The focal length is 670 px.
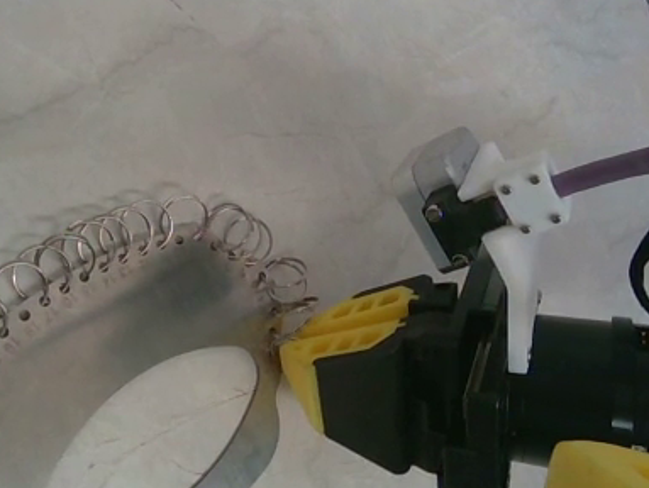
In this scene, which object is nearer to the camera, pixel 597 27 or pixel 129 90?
pixel 129 90

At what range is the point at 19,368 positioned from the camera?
0.235m

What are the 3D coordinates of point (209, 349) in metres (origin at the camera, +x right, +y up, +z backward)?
(-0.051, -0.046, -0.290)

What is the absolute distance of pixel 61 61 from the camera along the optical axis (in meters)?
0.275

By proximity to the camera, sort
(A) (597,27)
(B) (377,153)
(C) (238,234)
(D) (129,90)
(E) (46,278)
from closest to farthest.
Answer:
(E) (46,278)
(D) (129,90)
(C) (238,234)
(B) (377,153)
(A) (597,27)

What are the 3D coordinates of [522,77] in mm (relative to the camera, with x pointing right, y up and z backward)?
(151, 129, -533)

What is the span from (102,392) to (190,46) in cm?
17.3

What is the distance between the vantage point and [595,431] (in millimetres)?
237

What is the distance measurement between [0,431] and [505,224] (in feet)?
0.614

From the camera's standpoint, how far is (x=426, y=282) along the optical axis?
0.294 m

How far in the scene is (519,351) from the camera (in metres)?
0.238

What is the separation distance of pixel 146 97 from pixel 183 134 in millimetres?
24

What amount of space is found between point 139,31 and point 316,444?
8.37 inches

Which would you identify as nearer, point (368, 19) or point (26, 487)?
point (26, 487)

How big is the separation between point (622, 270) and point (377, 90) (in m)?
0.274

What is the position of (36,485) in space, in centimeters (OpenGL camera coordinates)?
(-10.3, -8.7, -22.9)

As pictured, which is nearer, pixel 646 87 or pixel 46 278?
pixel 46 278

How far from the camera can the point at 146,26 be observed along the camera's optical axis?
31.0 cm

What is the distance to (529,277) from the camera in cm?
23.0

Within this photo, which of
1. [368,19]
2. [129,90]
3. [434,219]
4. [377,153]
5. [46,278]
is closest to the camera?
[434,219]

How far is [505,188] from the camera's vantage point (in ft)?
0.703

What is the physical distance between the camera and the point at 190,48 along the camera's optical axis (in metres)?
0.324

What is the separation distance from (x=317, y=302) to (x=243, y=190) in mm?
68
